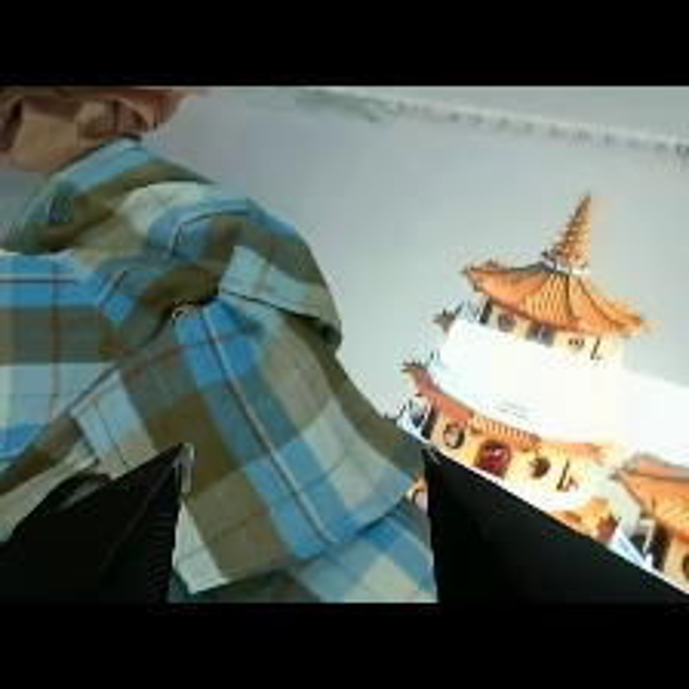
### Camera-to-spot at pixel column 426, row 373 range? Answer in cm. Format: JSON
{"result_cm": 54.0}

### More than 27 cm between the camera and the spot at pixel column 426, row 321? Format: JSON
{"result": true}

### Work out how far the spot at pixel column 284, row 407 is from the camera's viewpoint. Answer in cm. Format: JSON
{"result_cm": 48.5}

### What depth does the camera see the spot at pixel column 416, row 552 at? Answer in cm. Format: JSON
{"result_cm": 48.2}

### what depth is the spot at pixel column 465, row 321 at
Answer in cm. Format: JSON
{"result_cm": 55.0}

